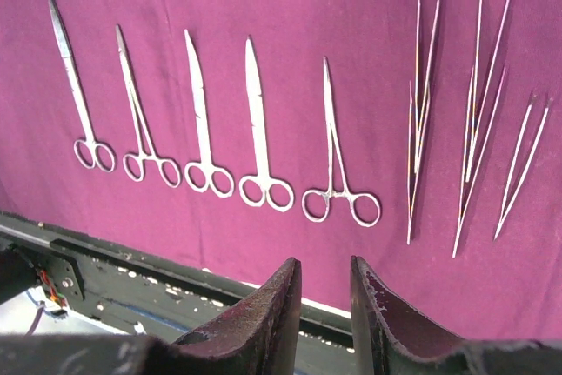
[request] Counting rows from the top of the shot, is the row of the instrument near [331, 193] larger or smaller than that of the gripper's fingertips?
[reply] smaller
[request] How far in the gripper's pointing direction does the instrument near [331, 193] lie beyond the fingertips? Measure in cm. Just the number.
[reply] 12.1
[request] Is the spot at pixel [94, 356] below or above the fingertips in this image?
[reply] below
